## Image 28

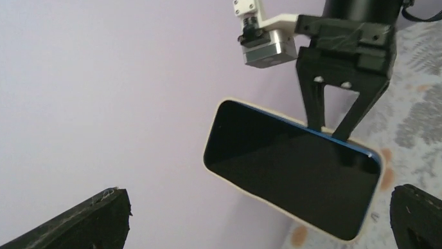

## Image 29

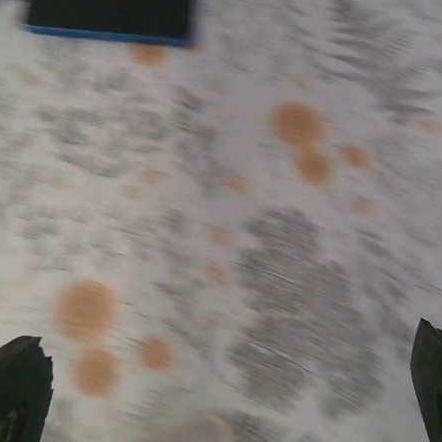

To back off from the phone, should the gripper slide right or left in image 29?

right

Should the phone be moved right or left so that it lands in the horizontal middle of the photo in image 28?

left

